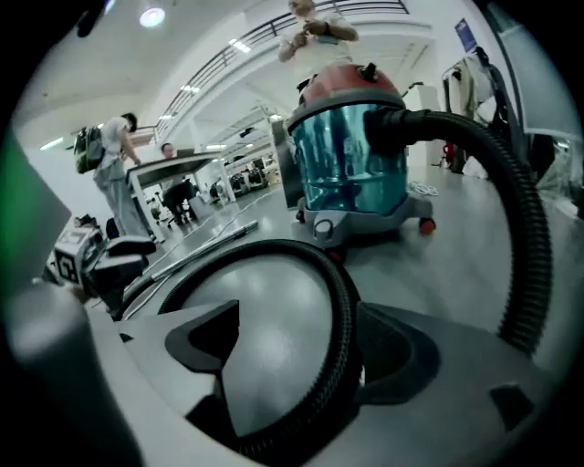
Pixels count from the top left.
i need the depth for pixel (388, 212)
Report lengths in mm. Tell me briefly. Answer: Pixel (388, 212) is at a depth of 269mm.
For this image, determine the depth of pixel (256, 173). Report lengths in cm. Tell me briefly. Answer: The camera is separated from pixel (256, 173) by 246.6cm.
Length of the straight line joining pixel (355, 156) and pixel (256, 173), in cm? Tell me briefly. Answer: Measured point to point, pixel (355, 156) and pixel (256, 173) are 261.3cm apart.
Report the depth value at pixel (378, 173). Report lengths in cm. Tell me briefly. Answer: Pixel (378, 173) has a depth from the camera of 23.2cm.
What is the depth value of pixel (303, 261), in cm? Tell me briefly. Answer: Pixel (303, 261) appears at a camera distance of 34.1cm.
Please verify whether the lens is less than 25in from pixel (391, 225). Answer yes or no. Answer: yes
